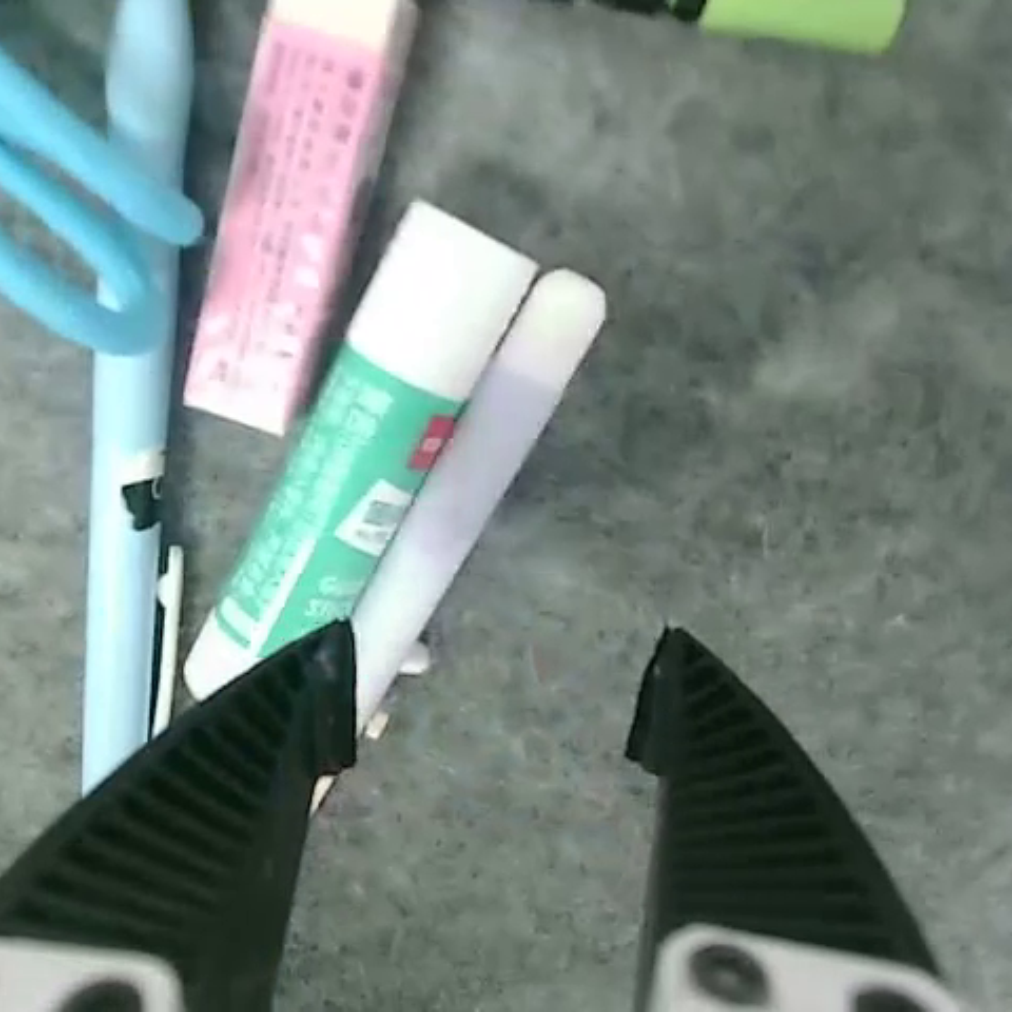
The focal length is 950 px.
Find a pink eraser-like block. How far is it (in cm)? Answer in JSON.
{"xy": [327, 68], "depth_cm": 13.5}
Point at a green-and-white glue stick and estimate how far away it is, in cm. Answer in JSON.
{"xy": [445, 294], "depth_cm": 13.8}
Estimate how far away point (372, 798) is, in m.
0.19
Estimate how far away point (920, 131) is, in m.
0.15
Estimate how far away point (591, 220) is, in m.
0.15
